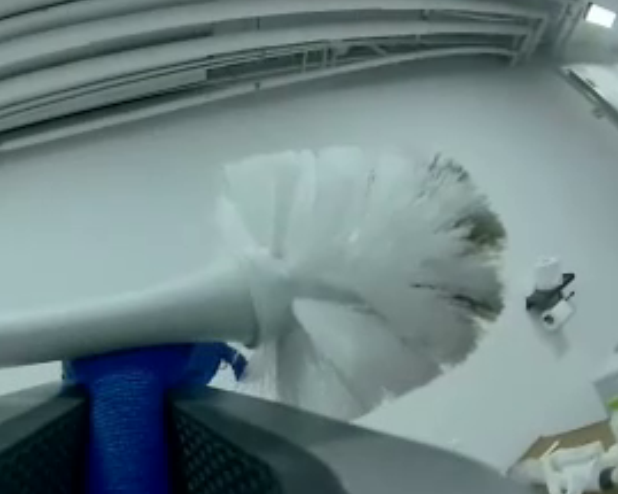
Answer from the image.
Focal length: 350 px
I'd like to know which is nearer the camera: the surface at (86, 10) or the surface at (315, 51). Use a full sentence. Answer: Of the surface at (86, 10) and the surface at (315, 51), nearest the camera position is the surface at (86, 10).
Quick one: depth of the surface at (389, 141)? Use a full sentence. Answer: The surface at (389, 141) has a depth from the camera of 1.84 m.
is the surface at (260, 99) behind the surface at (375, 86) depth-wise
Return a boolean. Answer: false
